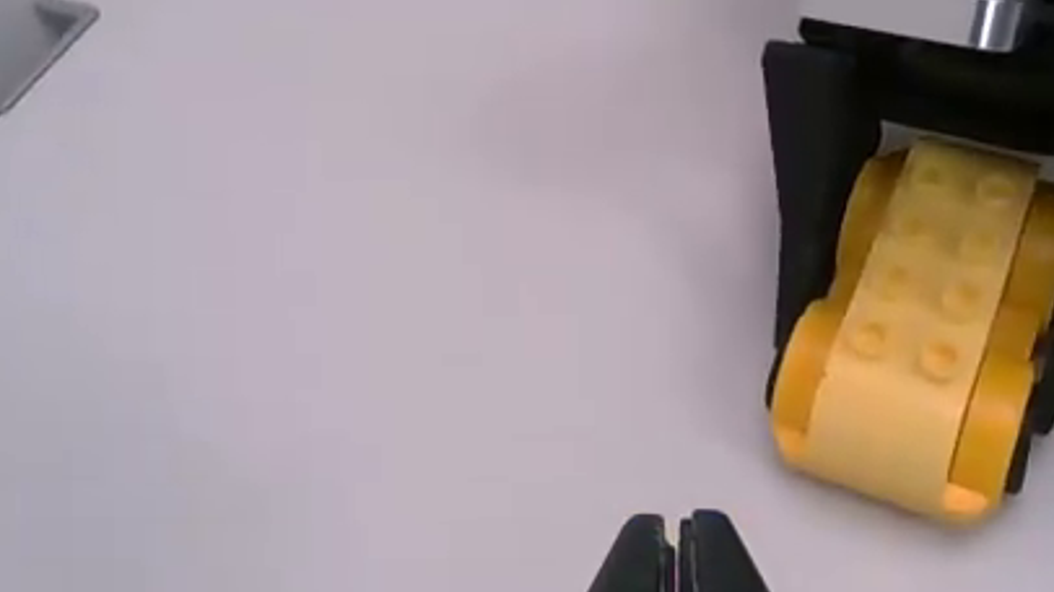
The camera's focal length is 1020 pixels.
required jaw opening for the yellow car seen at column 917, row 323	51 millimeters.
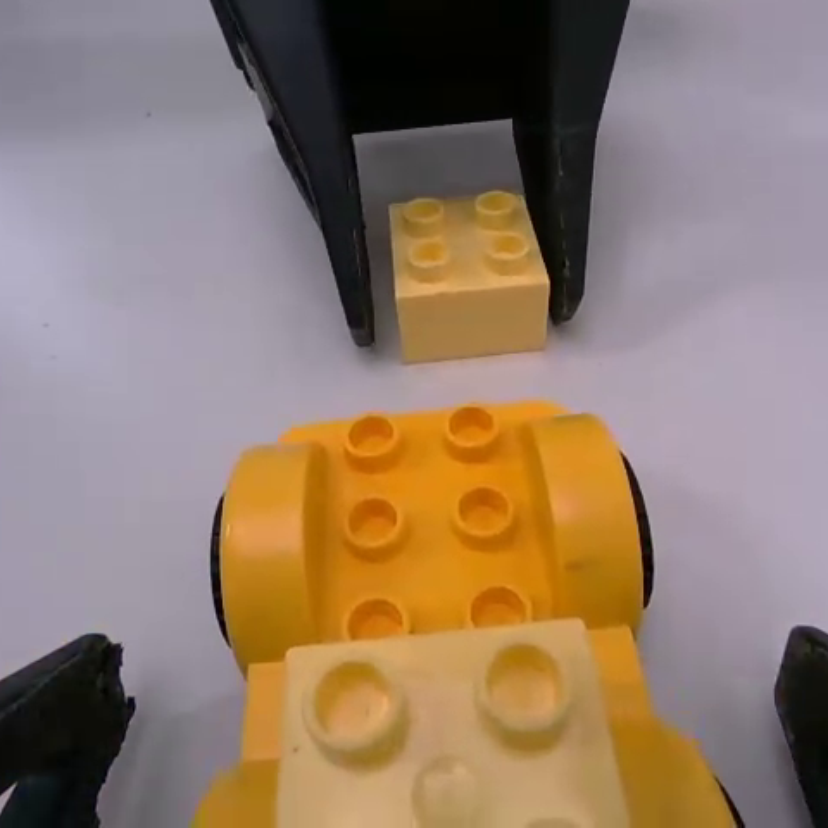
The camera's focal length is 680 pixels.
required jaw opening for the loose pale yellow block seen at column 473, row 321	31 millimeters.
